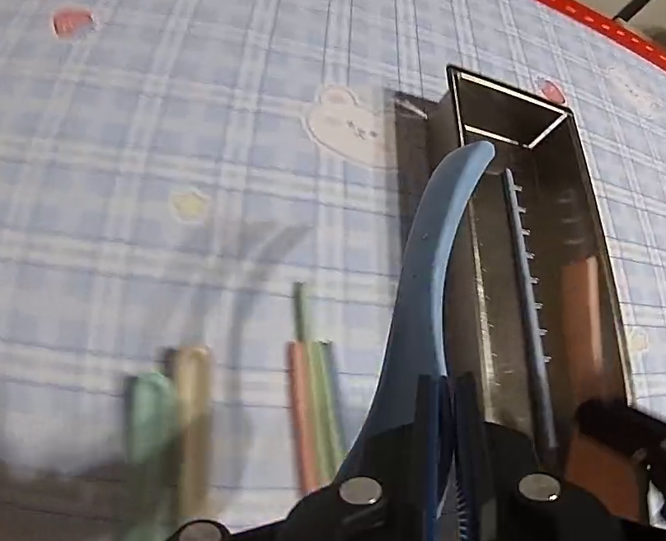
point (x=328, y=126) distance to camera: 276 mm
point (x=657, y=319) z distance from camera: 305 mm
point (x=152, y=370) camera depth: 200 mm
